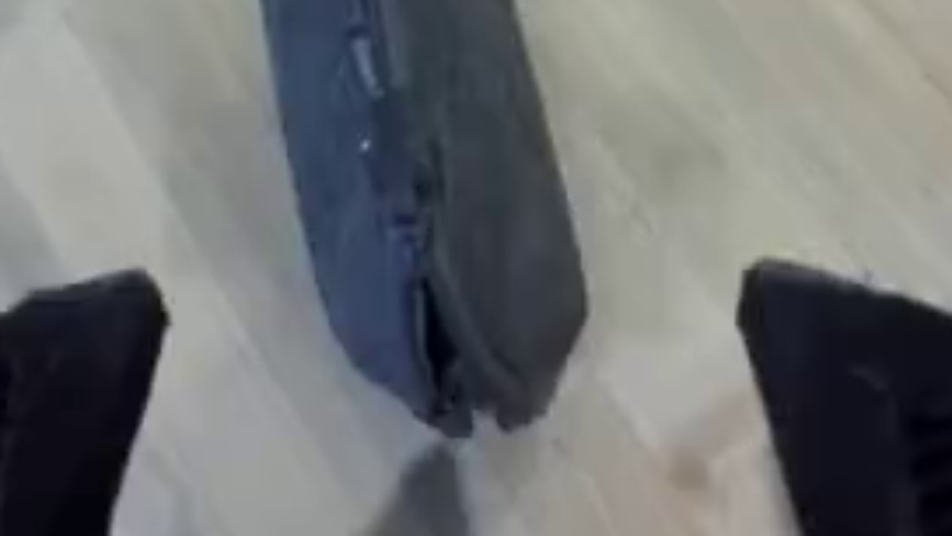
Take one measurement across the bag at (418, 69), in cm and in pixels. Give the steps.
Physical size ≈ 8.0 cm
Edges: (283, 103), (524, 43)
Size in the image = sqrt((524 - 283)^2 + (103 - 43)^2) = 248 px
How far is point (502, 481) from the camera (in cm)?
41.5
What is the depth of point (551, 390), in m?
0.414
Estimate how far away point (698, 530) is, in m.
0.403
